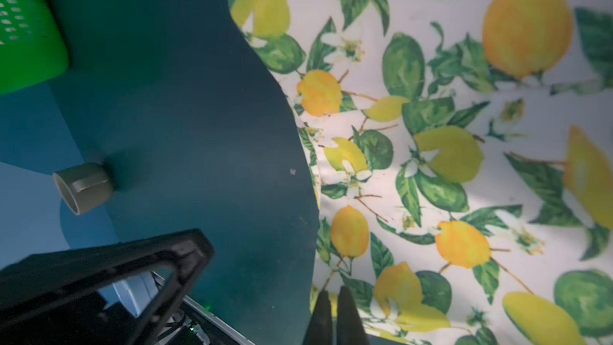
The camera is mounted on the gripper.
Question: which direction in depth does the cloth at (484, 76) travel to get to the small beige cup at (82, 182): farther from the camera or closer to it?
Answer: farther

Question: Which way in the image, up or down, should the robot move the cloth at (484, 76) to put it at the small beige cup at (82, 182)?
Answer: down

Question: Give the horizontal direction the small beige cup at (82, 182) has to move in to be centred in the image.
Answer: right

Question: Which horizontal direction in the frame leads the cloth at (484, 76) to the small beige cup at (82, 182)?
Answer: left

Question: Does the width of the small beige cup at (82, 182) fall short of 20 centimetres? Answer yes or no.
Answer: yes

